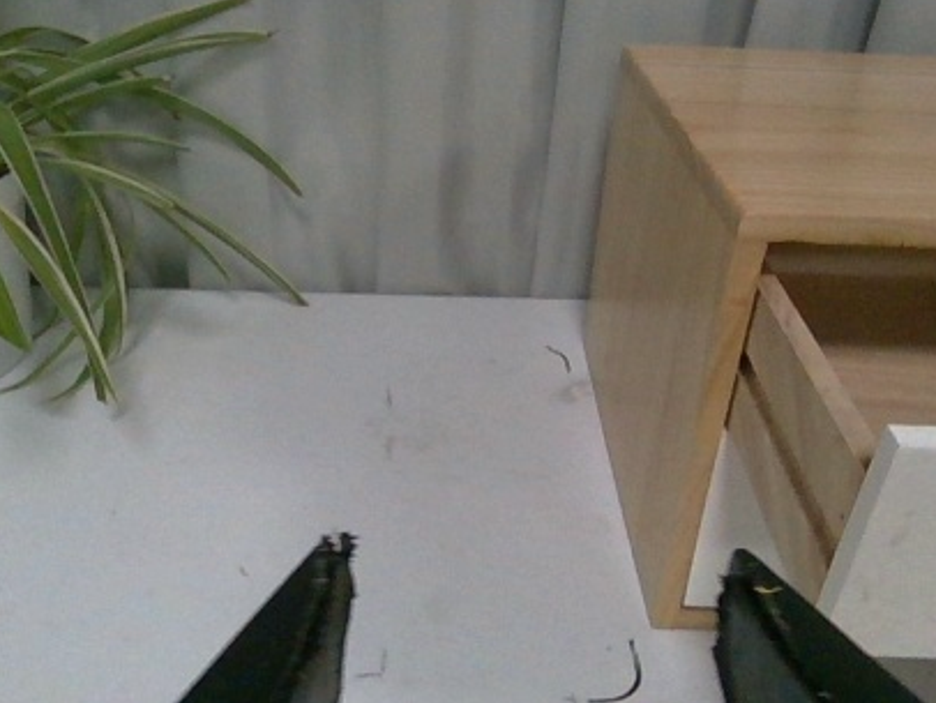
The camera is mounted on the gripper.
Q: How far would my fingertips travel in a straight line to get to the drawer at (x=923, y=526) (cm)? Leave out the unit.
A: 18.0
